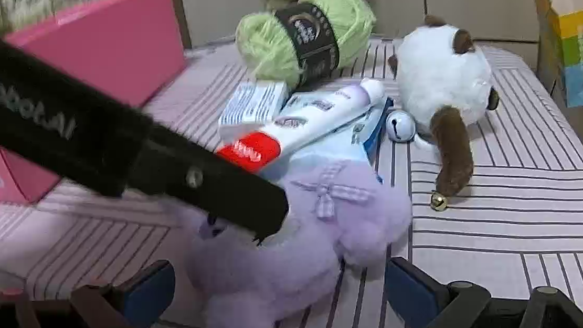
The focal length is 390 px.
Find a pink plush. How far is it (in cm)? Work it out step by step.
Position in the image: (343, 215)
Opposite edges: (199, 292), (408, 224)
Size in the image = sqrt((408 - 199)^2 + (292 - 224)^2) = 220 px
Real size: about 8.8 cm
Depth = focal length * real size / size in the image = 390 * 8.8 / 220 = 15.6 cm
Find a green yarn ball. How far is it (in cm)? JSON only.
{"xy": [264, 44], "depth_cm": 30.7}
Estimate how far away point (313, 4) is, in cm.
32.3
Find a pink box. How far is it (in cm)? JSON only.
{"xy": [119, 44], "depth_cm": 33.6}
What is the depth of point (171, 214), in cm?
22.0
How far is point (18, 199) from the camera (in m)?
0.247
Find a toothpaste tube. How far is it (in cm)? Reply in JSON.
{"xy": [299, 127], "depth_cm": 21.6}
